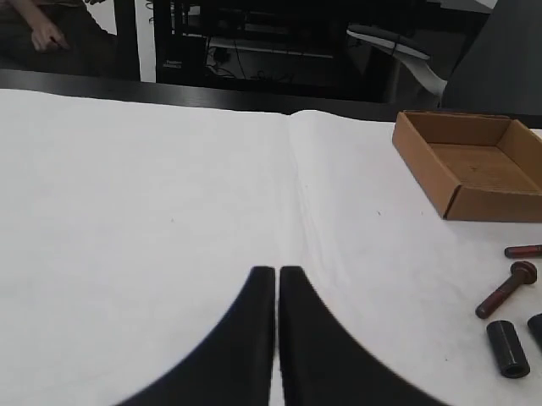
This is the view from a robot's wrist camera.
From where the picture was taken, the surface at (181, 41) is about 180.7 centimetres away.
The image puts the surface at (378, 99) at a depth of 213.8 centimetres.
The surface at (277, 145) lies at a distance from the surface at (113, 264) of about 22.9 centimetres.
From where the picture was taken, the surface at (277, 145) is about 47.0 centimetres away.
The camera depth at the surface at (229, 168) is 42.1 centimetres.
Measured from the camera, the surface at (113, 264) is 30.3 centimetres away.
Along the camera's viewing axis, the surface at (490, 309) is 30.5 centimetres out.
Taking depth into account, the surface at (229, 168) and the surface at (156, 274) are 15.1 centimetres apart.
